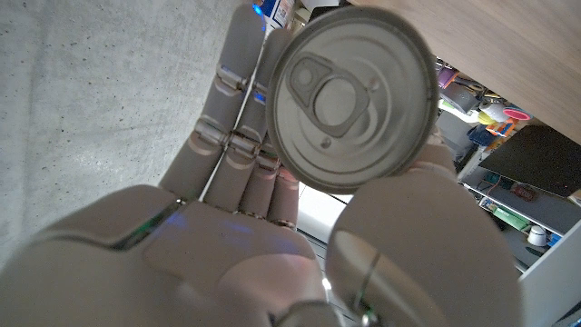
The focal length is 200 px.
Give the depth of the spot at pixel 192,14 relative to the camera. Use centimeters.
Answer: 63.8 cm
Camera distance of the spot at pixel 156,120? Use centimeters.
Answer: 70.7 cm
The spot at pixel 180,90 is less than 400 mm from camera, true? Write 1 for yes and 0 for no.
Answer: 0
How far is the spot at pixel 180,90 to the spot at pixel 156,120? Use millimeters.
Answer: 137 mm
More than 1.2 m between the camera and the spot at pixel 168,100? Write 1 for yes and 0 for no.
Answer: 0
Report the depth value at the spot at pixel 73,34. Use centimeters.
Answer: 36.6 cm
